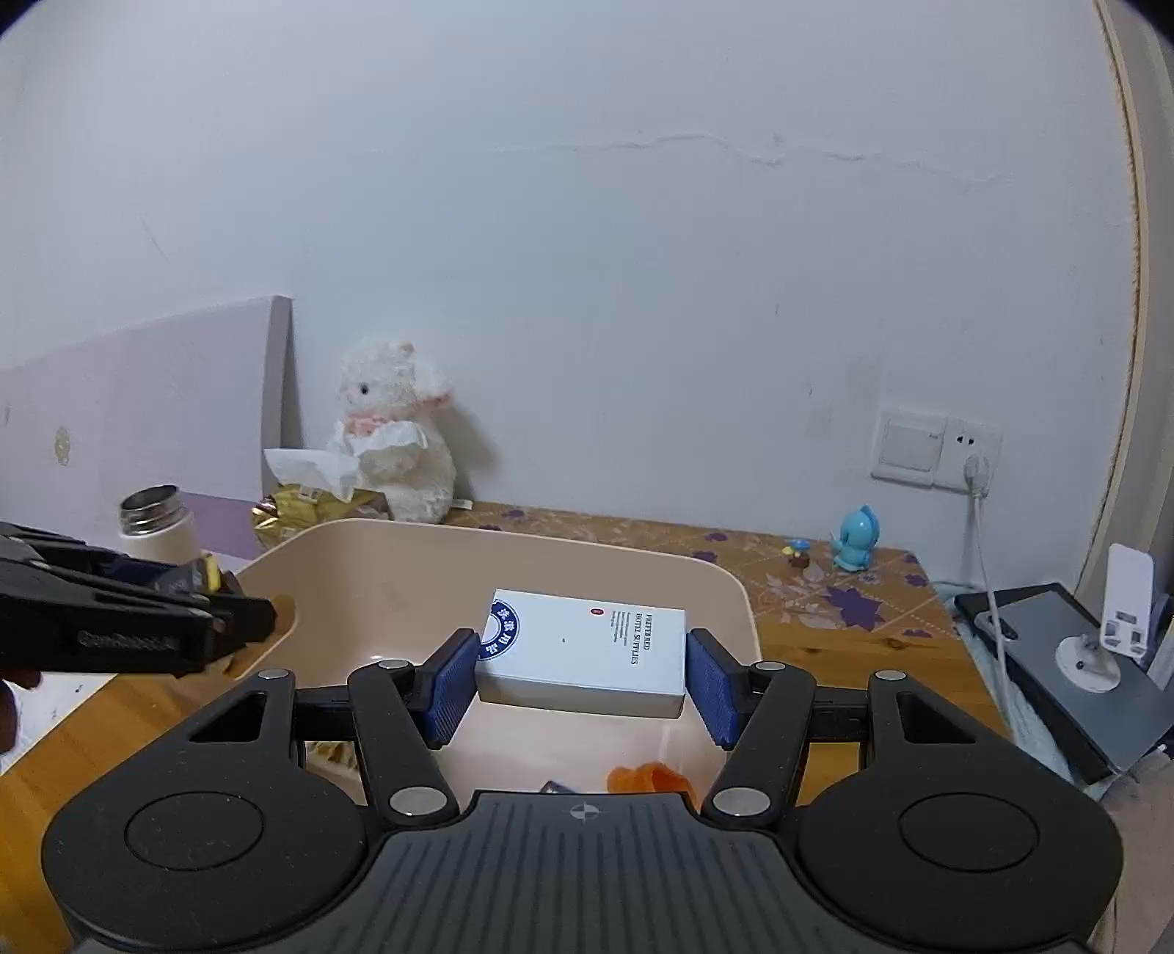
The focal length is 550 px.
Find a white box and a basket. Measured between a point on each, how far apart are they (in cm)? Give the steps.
White box: at (582, 649), depth ≈ 12.5 cm
Basket: at (412, 531), depth ≈ 34.5 cm
Gap in the image plane ≈ 11.5 cm
Depth gap = 34.5 - 12.5 = 22.0 cm
Straight-line distance = √(gap in the image plane² + depth gap²) = √(11.5² + 22.0²) = 24.8 cm
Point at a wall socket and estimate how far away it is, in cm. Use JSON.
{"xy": [938, 448], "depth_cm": 52.6}
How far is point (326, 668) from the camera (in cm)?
34.7
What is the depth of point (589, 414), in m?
0.610
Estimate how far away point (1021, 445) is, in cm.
50.0
